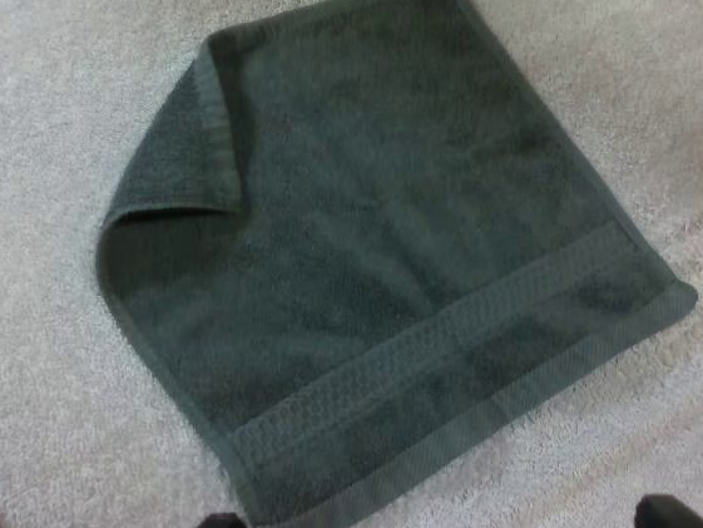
the towel at x=379, y=267 how wide
[centimetres] Digits only.
Answer: 26.2
Estimate the camera's range to the towel at x=379, y=267. [centimetres] Digits only.
Answer: 39.0
